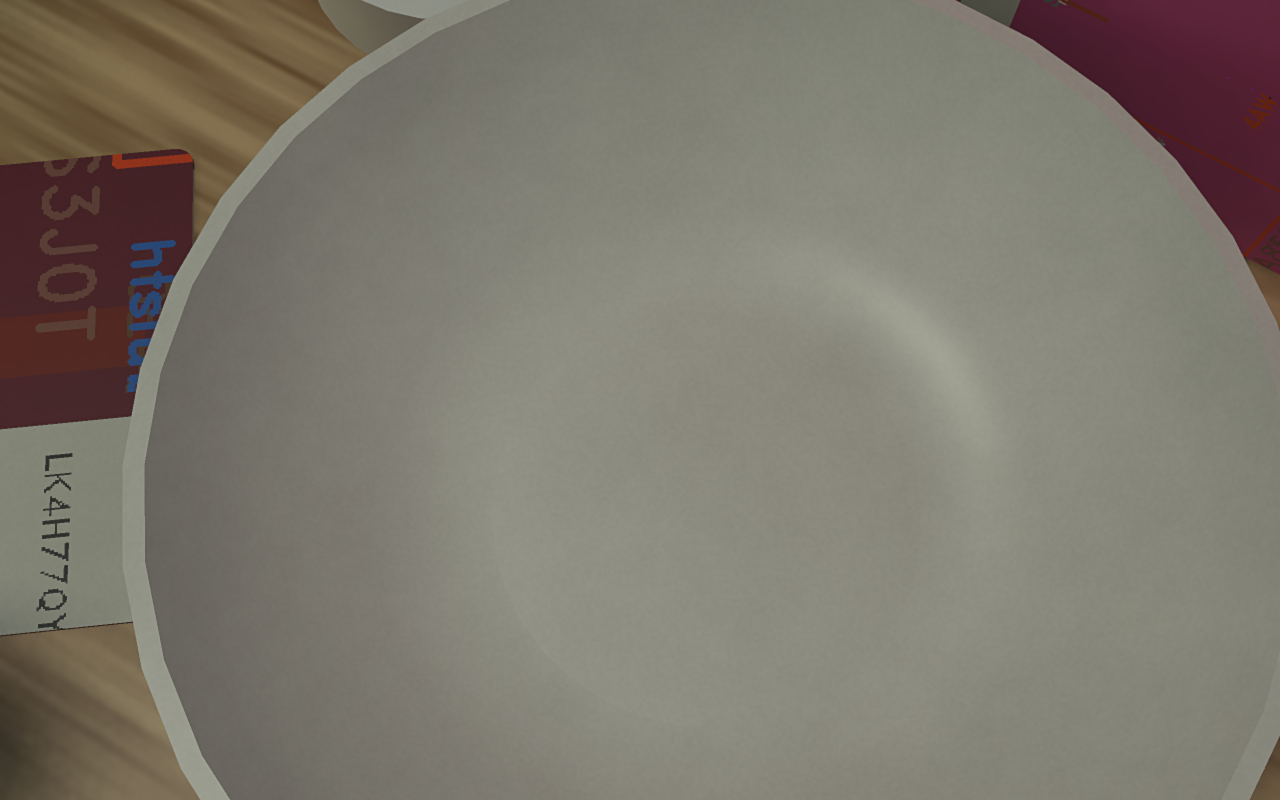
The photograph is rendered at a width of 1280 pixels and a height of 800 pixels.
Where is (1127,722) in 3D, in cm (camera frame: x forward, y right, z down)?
(19.1, 6.8, 4.5)

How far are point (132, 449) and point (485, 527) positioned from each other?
5.7 cm

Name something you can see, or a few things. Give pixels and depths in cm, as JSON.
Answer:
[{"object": "bowl", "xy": [710, 428], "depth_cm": 22.6}]

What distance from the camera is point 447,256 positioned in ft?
0.743

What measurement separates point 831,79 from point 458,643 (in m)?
0.109

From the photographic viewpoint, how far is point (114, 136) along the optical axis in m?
0.251

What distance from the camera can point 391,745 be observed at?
0.198 metres

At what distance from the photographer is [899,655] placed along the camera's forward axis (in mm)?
213

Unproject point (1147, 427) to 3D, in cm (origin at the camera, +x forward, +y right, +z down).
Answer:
(20.8, 7.7, 0.4)

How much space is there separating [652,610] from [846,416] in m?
0.046

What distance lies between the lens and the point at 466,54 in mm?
216

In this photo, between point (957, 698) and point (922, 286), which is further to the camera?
point (922, 286)

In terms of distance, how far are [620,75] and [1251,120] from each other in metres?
0.099

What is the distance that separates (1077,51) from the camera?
0.220 meters

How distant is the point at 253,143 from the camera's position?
0.820 ft

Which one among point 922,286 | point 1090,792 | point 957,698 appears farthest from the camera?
point 922,286

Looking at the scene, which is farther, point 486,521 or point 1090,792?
point 486,521

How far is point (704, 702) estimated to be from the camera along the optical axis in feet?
0.693
